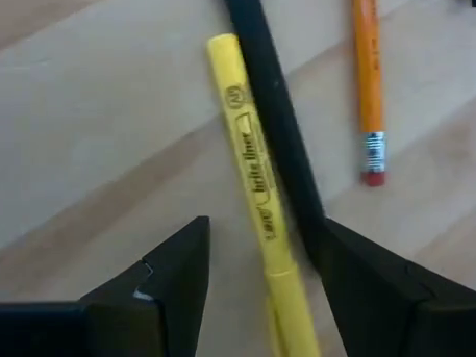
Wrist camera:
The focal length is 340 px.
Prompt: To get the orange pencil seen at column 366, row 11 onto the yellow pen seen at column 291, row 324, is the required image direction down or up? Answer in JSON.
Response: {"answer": "down"}

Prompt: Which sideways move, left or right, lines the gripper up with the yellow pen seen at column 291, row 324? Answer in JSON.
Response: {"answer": "right"}

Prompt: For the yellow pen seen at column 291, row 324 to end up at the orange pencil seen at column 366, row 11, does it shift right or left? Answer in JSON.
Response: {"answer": "right"}

